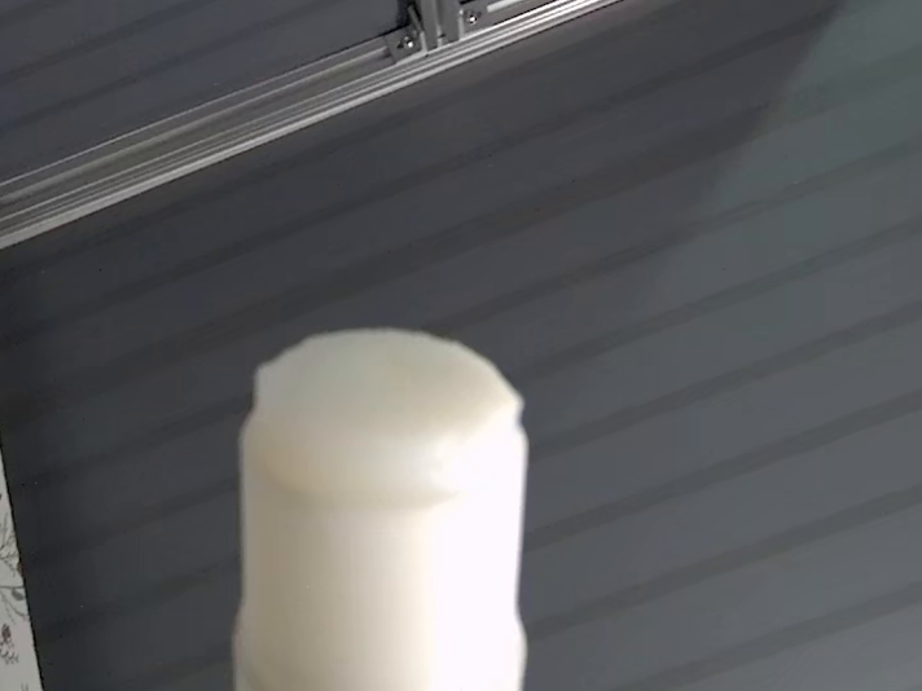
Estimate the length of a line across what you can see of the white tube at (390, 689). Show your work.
Physical span: about 2.4 cm
Opposite edges: (233, 688), (520, 690)
Apparent span = sqrt((520 - 233)^2 + (690 - 688)^2) = 287 px
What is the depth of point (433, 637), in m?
0.066
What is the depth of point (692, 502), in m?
0.646
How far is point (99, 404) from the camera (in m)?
0.748
